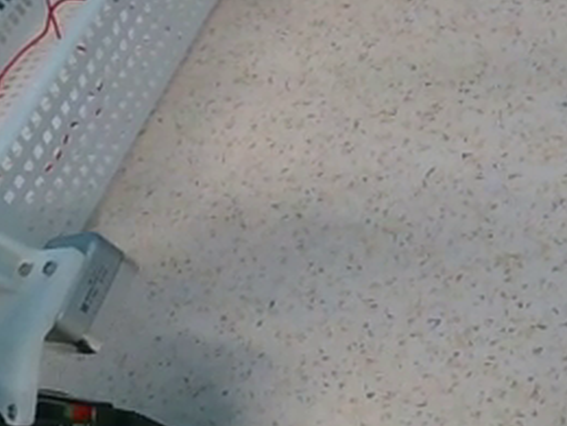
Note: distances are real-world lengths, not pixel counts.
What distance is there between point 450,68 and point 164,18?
187 mm

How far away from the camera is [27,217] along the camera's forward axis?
464 mm

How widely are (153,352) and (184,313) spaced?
0.087ft

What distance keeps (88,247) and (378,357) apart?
141mm

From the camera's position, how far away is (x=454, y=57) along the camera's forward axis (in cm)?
48.9

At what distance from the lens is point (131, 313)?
0.467 meters

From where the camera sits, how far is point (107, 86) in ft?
1.690

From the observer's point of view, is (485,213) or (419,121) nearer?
(485,213)

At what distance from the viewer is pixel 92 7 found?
478 millimetres

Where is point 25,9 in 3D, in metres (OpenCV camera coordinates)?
(-0.215, -0.167, 0.723)

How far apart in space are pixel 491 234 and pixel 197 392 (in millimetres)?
157

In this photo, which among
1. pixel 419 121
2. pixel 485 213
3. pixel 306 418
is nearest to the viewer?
pixel 306 418

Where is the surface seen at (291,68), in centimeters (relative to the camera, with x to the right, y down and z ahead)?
(0.4, -8.7, 54.7)

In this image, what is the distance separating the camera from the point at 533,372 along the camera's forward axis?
1.143 feet

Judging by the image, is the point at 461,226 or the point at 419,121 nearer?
the point at 461,226

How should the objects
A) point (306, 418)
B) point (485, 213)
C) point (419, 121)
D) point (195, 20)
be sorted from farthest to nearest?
point (195, 20)
point (419, 121)
point (485, 213)
point (306, 418)

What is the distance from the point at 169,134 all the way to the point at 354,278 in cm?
19.5

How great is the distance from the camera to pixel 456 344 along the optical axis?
14.60 inches

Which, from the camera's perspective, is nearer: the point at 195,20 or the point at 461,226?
the point at 461,226

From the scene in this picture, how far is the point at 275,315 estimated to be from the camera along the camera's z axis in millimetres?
423

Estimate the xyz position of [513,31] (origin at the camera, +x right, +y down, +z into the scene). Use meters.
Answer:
(0.121, -0.094, 0.483)

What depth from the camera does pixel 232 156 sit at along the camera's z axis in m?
0.516

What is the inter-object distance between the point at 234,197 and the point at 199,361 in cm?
10.8
